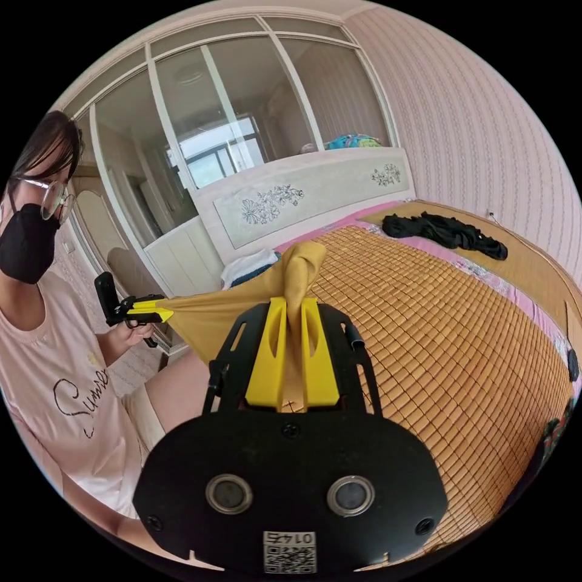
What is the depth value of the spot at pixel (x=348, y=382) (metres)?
0.064 m.
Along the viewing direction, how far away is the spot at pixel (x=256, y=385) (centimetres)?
6.4 cm.
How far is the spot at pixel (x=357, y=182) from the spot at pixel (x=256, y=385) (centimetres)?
161.5 cm.
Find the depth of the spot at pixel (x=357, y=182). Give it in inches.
46.9 in.
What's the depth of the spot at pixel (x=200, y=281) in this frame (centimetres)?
134.5 cm.
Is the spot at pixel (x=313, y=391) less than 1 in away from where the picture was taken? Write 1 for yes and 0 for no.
0
